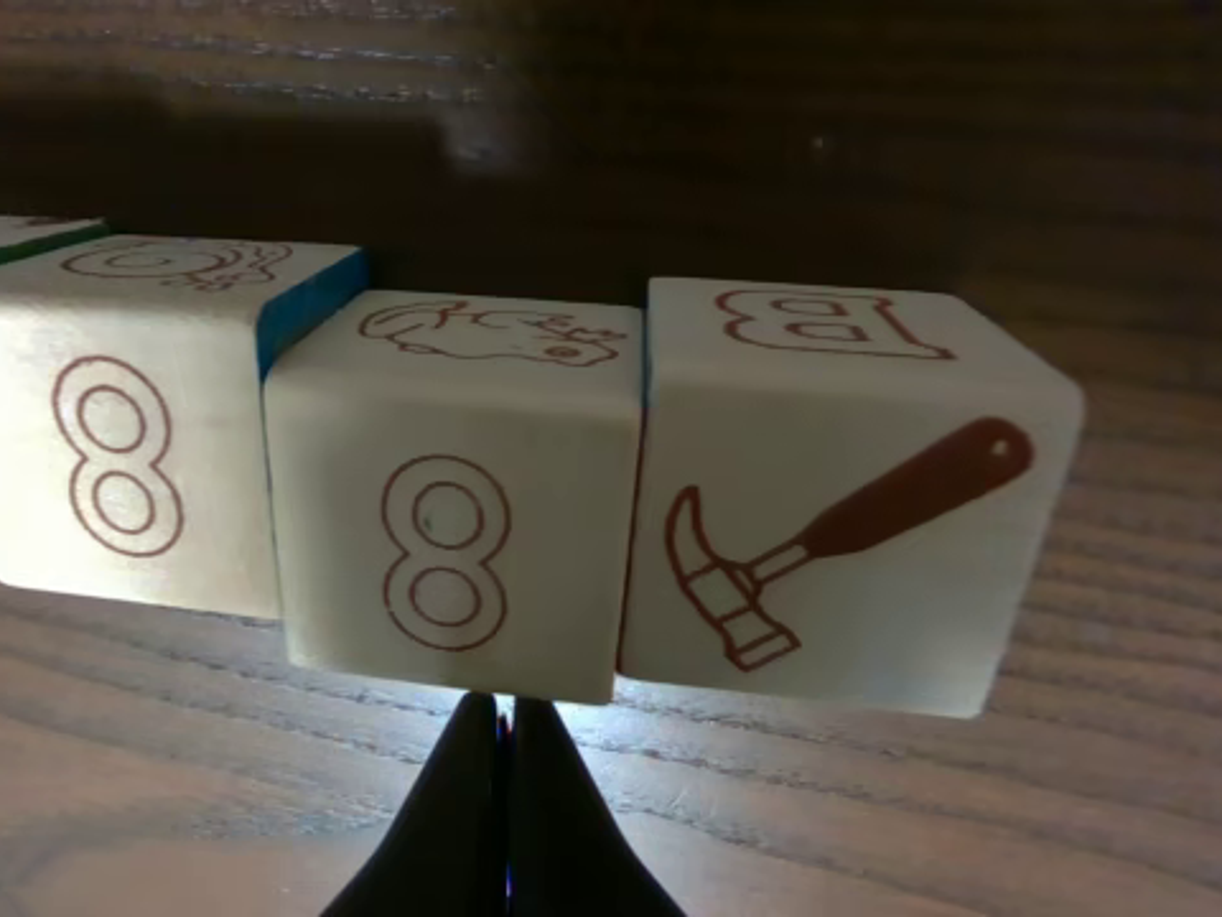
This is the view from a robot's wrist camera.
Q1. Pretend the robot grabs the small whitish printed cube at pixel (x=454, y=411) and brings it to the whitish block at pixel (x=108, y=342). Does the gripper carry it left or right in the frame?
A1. left

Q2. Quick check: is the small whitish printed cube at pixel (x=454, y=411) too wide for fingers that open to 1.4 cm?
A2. yep

